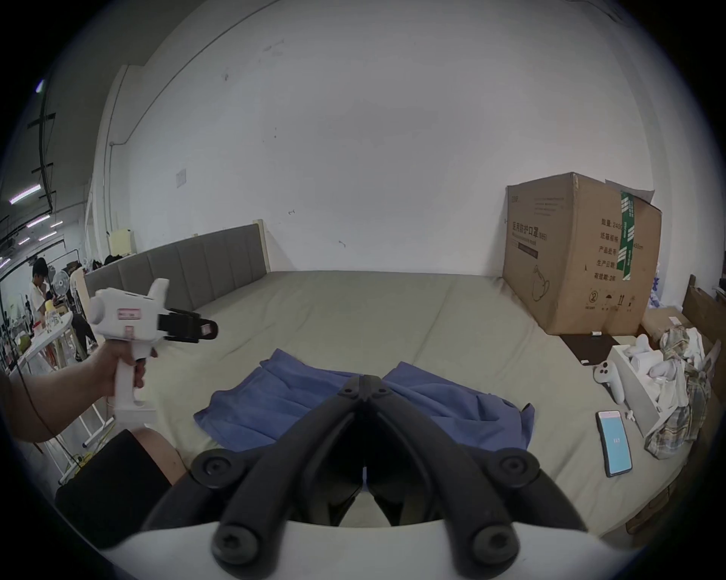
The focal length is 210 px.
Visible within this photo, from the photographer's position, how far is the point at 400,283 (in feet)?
3.332

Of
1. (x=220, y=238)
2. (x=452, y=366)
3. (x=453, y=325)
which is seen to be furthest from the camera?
(x=220, y=238)

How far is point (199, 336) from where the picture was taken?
0.954 ft

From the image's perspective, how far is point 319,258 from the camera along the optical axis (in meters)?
1.337

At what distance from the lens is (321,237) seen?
128.4 centimetres

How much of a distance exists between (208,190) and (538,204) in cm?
217.8

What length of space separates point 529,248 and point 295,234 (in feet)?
4.243

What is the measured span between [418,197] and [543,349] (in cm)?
91.3

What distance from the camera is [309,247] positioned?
4.365 ft

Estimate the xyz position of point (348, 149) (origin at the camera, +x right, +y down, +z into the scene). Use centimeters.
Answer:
(-8.1, -79.6, 104.3)

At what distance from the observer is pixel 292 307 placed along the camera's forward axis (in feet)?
2.732

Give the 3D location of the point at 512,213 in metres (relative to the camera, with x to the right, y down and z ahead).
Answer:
(0.745, -0.382, 0.860)

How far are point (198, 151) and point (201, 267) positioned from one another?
1331mm

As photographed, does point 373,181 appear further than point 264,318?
Yes

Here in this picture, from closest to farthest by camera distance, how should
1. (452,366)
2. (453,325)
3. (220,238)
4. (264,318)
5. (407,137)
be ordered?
(452,366)
(453,325)
(264,318)
(407,137)
(220,238)

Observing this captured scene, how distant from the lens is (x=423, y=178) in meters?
0.999

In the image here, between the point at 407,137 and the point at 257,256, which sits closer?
the point at 407,137

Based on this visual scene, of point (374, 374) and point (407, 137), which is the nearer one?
point (374, 374)

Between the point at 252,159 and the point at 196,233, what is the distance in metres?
0.958

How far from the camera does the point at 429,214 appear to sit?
1.060m

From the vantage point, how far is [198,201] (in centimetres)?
145.6

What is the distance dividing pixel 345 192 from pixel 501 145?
2.992ft

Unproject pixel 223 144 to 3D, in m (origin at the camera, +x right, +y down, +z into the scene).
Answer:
(-1.102, -1.155, 1.207)
